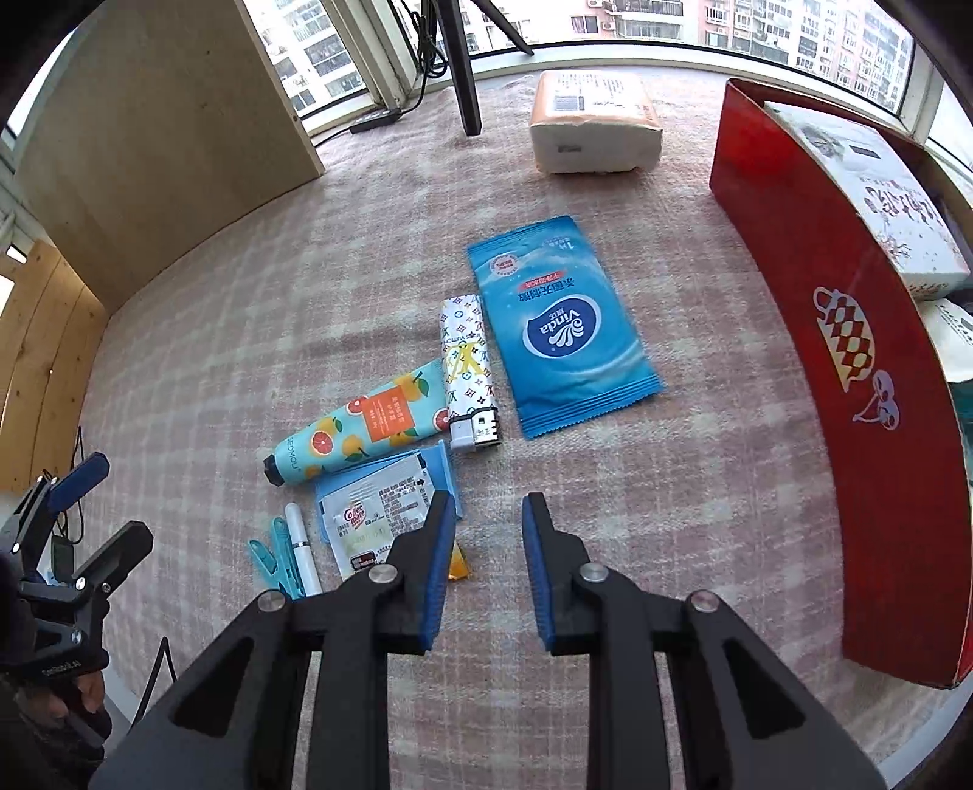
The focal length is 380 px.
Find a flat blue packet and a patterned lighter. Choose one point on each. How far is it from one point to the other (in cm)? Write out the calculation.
Flat blue packet: pixel (441, 471), depth ≈ 16.7 cm
Patterned lighter: pixel (466, 377), depth ≈ 17.5 cm
Difference in the image plane ≈ 4.4 cm
Depth difference = 17.5 - 16.7 = 0.8 cm
Total distance = √(difference in the image plane² + depth difference²) = √(4.4² + 0.8²) = 4.5 cm
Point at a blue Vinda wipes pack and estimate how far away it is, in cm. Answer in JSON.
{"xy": [563, 329], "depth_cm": 18.0}
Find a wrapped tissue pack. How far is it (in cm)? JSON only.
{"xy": [593, 122], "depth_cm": 17.4}
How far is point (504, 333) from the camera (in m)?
0.187
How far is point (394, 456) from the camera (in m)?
0.177
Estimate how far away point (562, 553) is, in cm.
8.7
